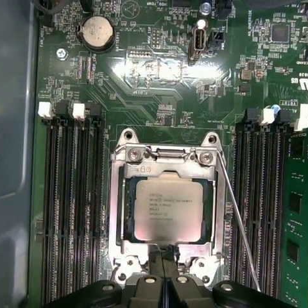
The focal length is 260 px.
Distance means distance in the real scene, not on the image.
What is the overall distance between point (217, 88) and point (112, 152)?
0.274 feet

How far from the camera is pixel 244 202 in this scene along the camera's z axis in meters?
0.171

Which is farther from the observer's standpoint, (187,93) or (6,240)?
(187,93)

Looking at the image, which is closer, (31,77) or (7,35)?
(7,35)

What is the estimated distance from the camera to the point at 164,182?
0.163 metres

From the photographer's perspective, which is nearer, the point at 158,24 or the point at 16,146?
the point at 16,146

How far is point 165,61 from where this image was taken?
0.565ft

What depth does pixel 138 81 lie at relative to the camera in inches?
6.74

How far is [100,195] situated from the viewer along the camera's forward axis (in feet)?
0.548

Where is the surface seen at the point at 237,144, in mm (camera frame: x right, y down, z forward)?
(55, -6, 170)

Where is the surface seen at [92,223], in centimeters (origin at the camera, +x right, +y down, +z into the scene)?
(-4.1, 4.6, 16.6)

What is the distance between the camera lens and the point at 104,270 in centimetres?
16.8

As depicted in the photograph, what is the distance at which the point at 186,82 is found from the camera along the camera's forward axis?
0.567 feet

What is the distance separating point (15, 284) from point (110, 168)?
98 millimetres

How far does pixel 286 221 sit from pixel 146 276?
0.345 ft

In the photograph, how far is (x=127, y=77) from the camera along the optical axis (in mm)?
171

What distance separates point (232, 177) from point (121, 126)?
81 millimetres

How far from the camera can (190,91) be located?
0.567 ft

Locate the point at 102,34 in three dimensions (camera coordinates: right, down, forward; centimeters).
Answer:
(-3.3, -7.8, 16.4)

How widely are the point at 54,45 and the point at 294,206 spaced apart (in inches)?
7.35

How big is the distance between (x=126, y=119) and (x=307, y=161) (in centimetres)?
11.4
